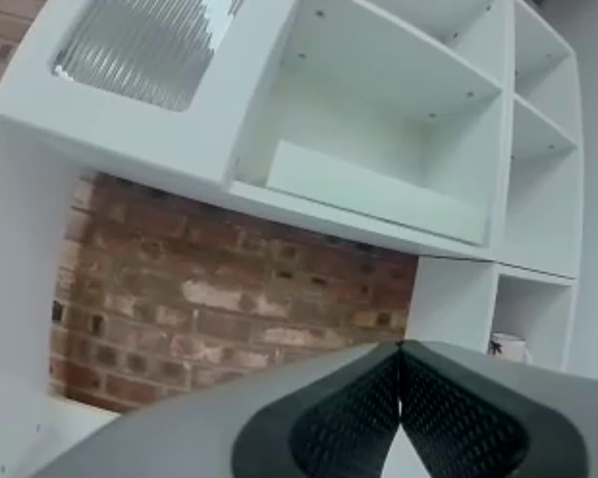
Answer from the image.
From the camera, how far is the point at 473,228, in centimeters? approximately 37.5 cm
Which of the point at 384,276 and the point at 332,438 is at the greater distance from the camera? the point at 384,276
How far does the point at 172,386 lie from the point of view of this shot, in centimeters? approximately 60.7 cm
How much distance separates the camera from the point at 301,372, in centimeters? approximately 8.5 cm
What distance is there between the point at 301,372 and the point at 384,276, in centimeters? approximately 64.0 cm
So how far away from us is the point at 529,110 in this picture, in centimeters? approximately 41.1 cm
